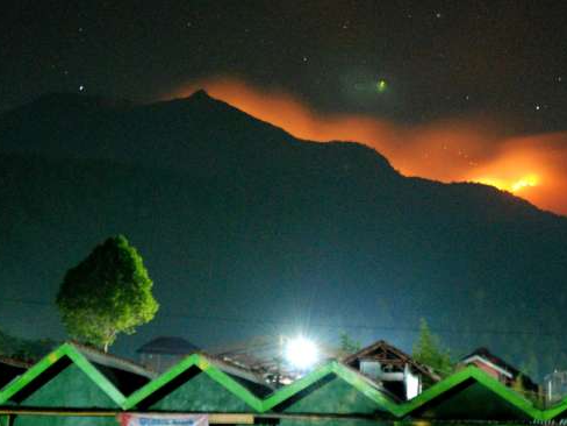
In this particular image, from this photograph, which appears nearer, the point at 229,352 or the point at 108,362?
the point at 108,362

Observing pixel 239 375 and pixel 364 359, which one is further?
pixel 364 359

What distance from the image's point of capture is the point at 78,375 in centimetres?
1729

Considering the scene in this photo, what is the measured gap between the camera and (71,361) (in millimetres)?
17332

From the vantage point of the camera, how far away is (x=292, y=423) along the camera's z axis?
644 inches

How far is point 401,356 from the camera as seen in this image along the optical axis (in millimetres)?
40447

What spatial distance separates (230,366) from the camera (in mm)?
17904

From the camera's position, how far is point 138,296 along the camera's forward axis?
174 ft

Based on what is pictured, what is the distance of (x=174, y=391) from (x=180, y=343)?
6096 cm

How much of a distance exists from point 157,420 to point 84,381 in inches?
105

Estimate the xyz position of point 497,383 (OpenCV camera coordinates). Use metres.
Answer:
(4.17, 3.31, 15.01)

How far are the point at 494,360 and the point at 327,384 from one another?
50.7 m

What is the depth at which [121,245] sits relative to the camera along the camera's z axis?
5554 cm

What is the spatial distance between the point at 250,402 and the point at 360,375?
2.44m

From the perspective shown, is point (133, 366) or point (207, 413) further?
point (133, 366)

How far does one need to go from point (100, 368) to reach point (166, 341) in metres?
58.8

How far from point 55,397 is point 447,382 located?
28.4ft

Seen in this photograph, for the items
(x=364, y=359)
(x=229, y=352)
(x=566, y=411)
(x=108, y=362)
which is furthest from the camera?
(x=229, y=352)

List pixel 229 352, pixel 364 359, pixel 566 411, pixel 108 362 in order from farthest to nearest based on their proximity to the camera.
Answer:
pixel 229 352 → pixel 364 359 → pixel 108 362 → pixel 566 411

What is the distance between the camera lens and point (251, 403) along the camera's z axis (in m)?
16.0

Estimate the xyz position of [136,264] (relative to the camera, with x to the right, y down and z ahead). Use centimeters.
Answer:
(-1039, 366, 5422)

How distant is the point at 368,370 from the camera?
133ft

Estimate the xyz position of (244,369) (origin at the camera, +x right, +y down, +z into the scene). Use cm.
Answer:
(-98, 394, 1935)
